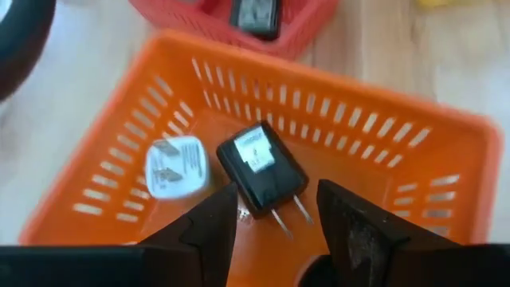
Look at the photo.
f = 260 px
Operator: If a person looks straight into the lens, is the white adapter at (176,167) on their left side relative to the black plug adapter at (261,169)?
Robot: no
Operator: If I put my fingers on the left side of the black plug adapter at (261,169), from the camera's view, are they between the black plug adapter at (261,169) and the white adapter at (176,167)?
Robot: yes
